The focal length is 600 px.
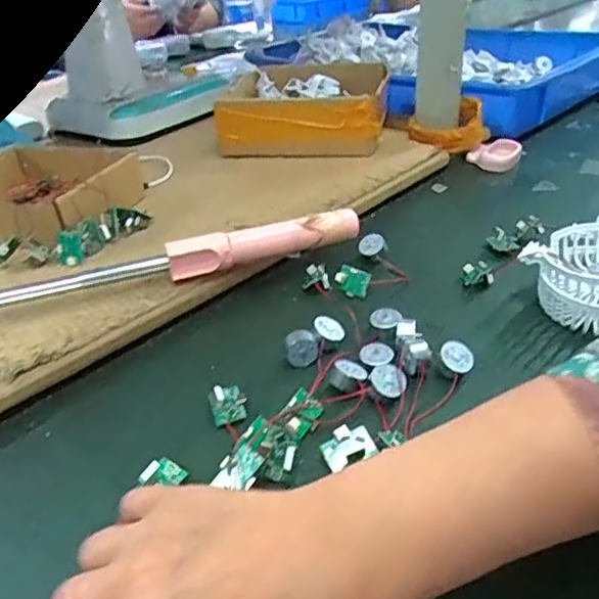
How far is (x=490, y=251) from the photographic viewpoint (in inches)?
21.85

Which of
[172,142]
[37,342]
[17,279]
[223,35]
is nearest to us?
[37,342]

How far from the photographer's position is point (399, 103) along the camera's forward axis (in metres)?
0.806

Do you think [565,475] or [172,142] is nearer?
[565,475]

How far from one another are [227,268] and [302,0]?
1.290 meters

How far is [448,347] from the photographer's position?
0.416 metres

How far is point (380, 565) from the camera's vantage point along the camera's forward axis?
23.1 cm

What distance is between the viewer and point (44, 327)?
1.469ft

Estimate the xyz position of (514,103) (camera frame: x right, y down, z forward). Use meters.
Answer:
(0.256, -0.233, 0.714)

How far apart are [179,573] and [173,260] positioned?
0.986ft

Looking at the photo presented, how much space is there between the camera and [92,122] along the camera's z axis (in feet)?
2.608

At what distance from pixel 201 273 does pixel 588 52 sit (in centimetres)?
72.4

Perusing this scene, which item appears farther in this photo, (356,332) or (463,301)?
(463,301)

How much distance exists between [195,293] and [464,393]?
0.221 m

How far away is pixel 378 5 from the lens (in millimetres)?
1521

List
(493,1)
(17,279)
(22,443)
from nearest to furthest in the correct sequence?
(22,443)
(17,279)
(493,1)

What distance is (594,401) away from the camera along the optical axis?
0.255 metres

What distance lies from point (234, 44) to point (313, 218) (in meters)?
0.981

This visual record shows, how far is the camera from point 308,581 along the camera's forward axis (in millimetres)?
224

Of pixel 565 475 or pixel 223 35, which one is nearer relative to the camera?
pixel 565 475

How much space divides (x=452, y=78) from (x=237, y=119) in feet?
0.810

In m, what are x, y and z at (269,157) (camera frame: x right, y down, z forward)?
(-0.036, -0.167, 0.707)

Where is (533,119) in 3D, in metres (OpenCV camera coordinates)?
(0.284, -0.219, 0.729)
